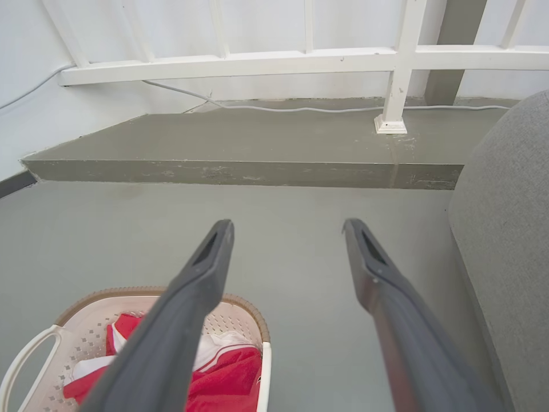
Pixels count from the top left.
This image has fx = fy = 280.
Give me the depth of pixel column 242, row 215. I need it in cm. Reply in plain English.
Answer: I'd say 63.5cm.
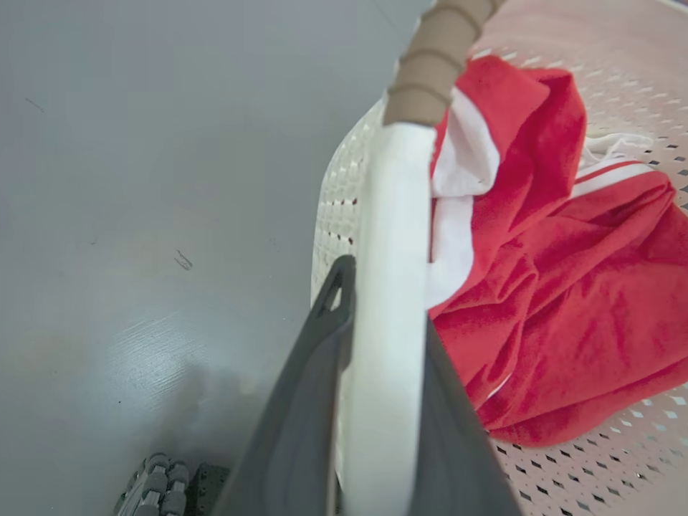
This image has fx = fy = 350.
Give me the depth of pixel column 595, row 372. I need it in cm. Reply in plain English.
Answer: I'd say 18.2cm.
